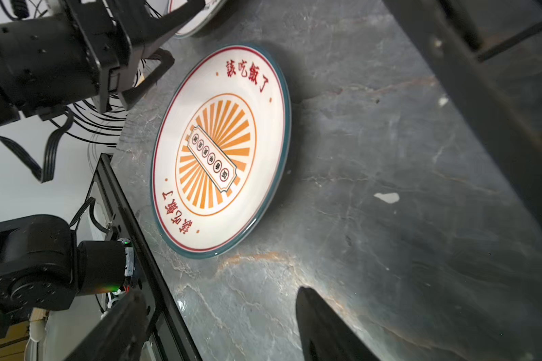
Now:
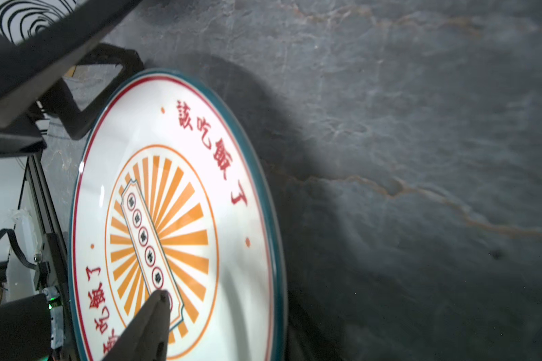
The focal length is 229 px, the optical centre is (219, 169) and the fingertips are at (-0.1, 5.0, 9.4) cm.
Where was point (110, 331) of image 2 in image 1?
[183, 220]
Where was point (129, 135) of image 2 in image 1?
[193, 101]
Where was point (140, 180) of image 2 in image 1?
[201, 123]
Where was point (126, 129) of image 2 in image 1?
[191, 98]
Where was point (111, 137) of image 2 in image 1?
[180, 107]
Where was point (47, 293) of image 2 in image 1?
[121, 240]
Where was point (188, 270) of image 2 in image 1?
[236, 158]
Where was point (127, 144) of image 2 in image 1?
[191, 107]
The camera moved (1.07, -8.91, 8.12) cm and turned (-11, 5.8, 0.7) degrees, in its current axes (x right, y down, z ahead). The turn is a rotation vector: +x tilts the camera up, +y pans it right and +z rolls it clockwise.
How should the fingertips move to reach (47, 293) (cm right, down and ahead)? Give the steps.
Same point in image 1: (121, 240)
Lens distortion: small
With the camera's turn undone = (121, 240) rotated by (11, -5.8, -0.7) degrees = (98, 198)
Parallax in y = 198 − 293 = -95 px
Pixels from centre = 198 − 169 = 29 px
Depth = (focal length × move down − pixels from centre × move ahead) ÷ parallax = (229 × (-8.91) − 29 × 8.12) ÷ (-95) = (-2040.39 − 235.48) ÷ (-95) = -2275.87 ÷ (-95) = 24.0 cm
Right of the camera ≈ -18.1 cm
Down from the camera ≈ 12.2 cm
Offset = (right, down, depth) − fingertips = (-18.1, 12.2, 24.0) − (-0.1, 5.0, 9.4) = (-18.0, 7.2, 14.6) cm
Between the fingers? no
